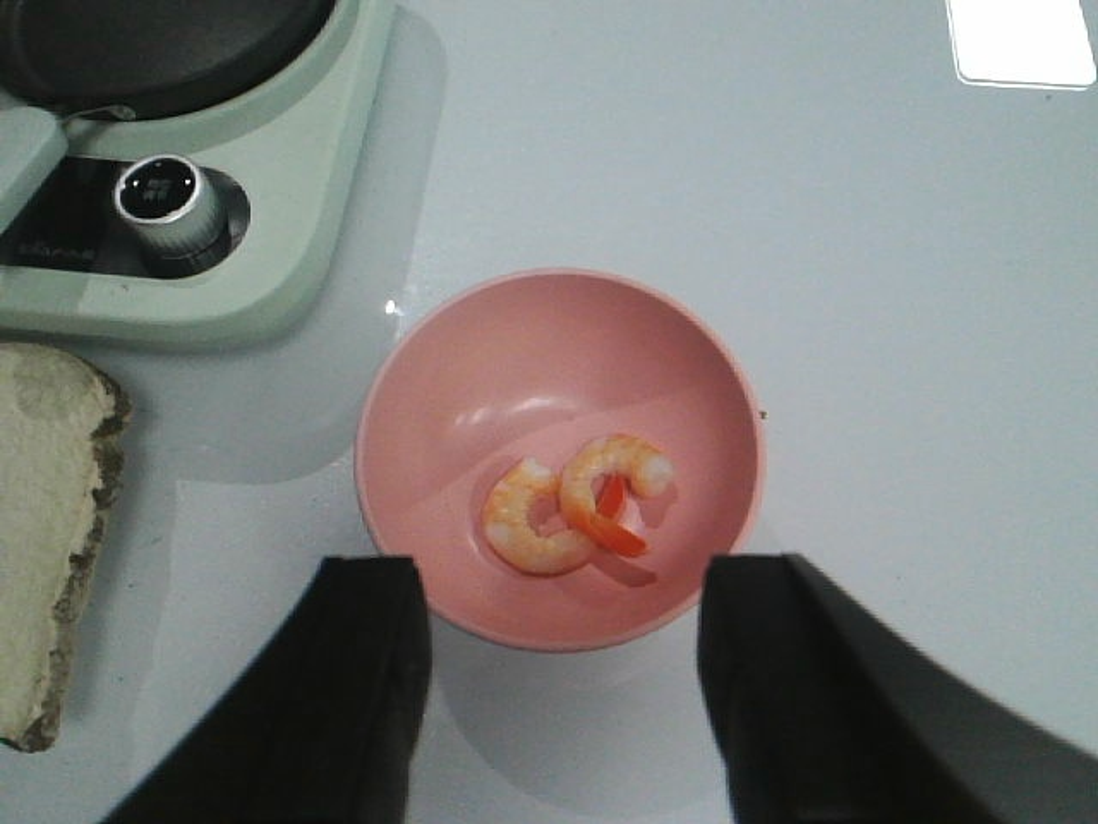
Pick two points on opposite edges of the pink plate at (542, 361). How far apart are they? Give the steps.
Physical size ≈ 13.4 cm
Opposite edges: (432, 313), (691, 605)
Size in the image = √((691 − 432)² + (605 − 313)²) = 390 px
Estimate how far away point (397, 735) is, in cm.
9.4
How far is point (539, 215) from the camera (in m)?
0.393
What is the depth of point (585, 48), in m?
0.436
